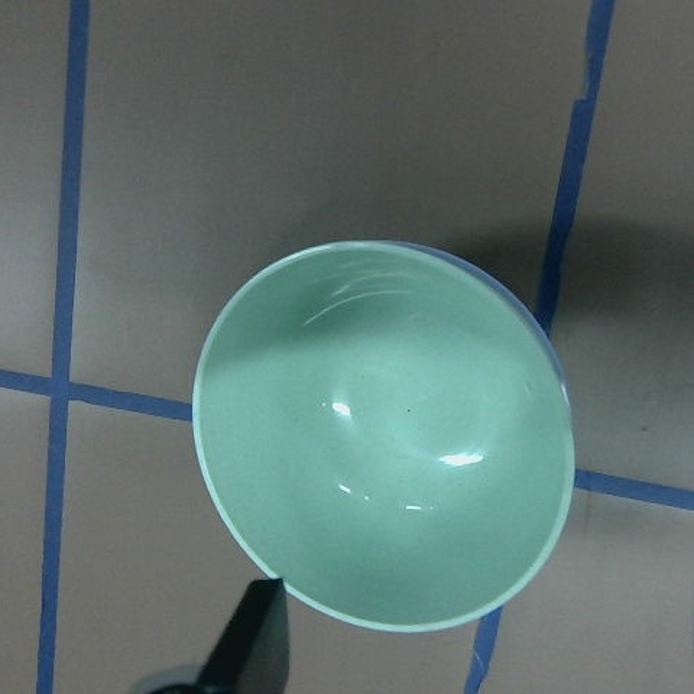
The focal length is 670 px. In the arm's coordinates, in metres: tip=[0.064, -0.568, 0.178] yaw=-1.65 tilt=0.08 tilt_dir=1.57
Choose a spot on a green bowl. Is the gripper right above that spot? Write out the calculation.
Green bowl: at (383, 422)
Spot straight below the gripper: (490, 434)
Gap right in the picture ≈ -0.051 m
Gap up in the picture ≈ 0.004 m
Picture right, in the arm's axes = (cos(yaw), sin(yaw)) = (cos(-1.65), sin(-1.65)) = (-0.079, -0.997)
Picture up, in the arm's axes = (-sin(yaw), cos(yaw)) = (0.997, -0.079)
Move = gap right * picture right + gap up * picture up = -0.051 * (-0.079, -0.997) + 0.004 * (0.997, -0.079) = (0.008, 0.051) m
New position = tip + move = (0.064, -0.568) + (0.008, 0.051) = (0.072, -0.517) m
Length of the move = sqrt(0.008^2 + 0.051^2) = 0.052 m
Lined up (within 0.02 m)? 0.052 >= 0.02, so no
